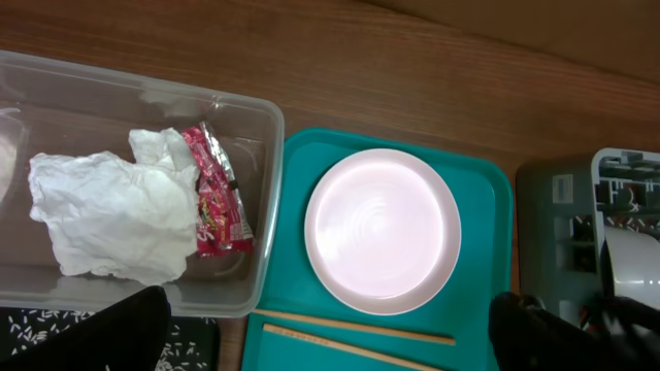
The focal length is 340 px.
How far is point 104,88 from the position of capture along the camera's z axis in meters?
0.287

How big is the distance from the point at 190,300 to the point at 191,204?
0.309ft

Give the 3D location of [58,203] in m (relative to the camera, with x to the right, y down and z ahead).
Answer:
(-0.261, 0.016, 0.317)

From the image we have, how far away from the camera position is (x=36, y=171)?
0.323 meters

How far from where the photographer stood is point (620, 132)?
0.502 m

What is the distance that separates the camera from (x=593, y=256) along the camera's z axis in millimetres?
346

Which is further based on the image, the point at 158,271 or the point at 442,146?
the point at 442,146

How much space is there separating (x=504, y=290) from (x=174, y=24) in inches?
20.06

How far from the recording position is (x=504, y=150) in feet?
1.496

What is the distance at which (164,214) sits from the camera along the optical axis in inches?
13.06

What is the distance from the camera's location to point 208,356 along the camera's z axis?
1.116 ft

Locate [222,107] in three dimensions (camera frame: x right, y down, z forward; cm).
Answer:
(-9.8, -7.1, 30.2)

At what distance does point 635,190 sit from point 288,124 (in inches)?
19.77

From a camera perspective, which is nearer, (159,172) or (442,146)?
(159,172)

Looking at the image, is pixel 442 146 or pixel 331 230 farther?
pixel 442 146

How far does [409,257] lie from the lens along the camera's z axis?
0.400 metres

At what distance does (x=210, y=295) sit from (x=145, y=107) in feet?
0.625

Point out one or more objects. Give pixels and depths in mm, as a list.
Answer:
- crumpled napkin [103,210]: 327 mm
